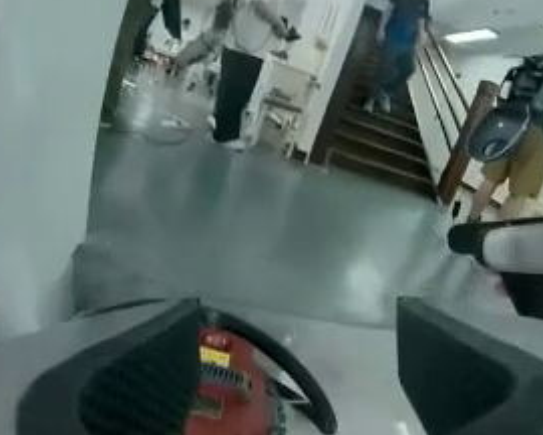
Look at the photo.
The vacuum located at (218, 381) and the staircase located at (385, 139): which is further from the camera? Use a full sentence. Of the vacuum located at (218, 381) and the staircase located at (385, 139), the more distant from the viewpoint is the staircase.
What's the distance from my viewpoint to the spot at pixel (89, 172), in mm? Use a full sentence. Seen from the camera, the spot at pixel (89, 172) lies at a depth of 746 millimeters.
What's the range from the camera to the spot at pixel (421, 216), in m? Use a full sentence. Along the camera's viewing axis, the spot at pixel (421, 216) is 2.06 meters out.
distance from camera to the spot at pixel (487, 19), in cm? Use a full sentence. Relative to the camera, the spot at pixel (487, 19) sits at a depth of 297 centimeters.
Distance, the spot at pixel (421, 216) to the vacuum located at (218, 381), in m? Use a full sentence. Between the spot at pixel (421, 216) and the vacuum located at (218, 381), the distance is 2.00 meters.
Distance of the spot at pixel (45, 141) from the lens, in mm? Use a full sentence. The z-distance from the camera to the spot at pixel (45, 141) is 540 millimeters.
